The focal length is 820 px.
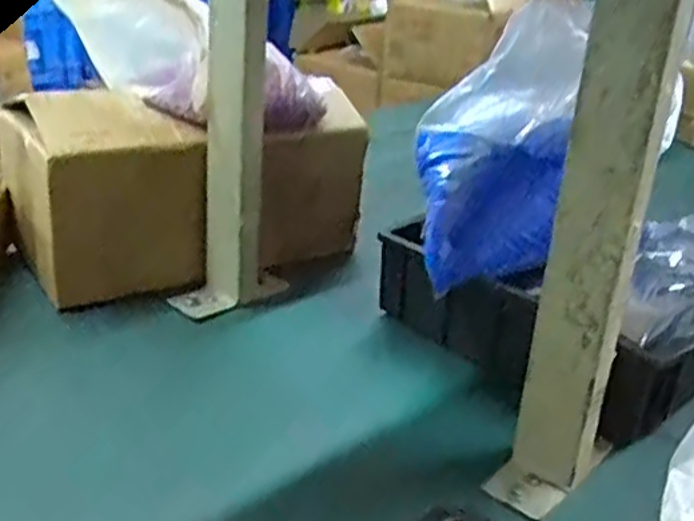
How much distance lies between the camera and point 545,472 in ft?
1.920

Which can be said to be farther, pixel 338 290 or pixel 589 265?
pixel 338 290

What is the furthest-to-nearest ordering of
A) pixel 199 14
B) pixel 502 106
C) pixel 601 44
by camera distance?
pixel 502 106, pixel 199 14, pixel 601 44

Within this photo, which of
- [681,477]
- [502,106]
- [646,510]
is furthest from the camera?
[502,106]

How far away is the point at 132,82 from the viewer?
80.7cm

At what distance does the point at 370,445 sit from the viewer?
53.3 centimetres

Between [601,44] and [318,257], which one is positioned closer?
[601,44]

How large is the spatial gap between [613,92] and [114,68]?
0.507 meters

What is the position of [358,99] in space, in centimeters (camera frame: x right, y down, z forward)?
(2.9, -41.1, 211.1)

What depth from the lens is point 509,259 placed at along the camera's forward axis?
67.9 centimetres

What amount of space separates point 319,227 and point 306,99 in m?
0.136

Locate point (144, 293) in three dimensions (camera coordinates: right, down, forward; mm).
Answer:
(-188, 30, 772)

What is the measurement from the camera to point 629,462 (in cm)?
63.2

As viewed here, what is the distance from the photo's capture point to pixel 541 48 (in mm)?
753

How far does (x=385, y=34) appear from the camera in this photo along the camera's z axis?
6.480 feet

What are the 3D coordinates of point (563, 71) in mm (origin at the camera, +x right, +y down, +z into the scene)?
(195, -169, 735)

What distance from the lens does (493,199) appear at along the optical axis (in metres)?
0.681

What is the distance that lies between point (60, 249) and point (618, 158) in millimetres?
487

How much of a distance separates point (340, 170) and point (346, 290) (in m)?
0.130

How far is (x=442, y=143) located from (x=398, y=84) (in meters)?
1.280

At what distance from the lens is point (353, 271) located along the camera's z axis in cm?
88.1

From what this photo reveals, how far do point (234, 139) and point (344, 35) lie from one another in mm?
1422
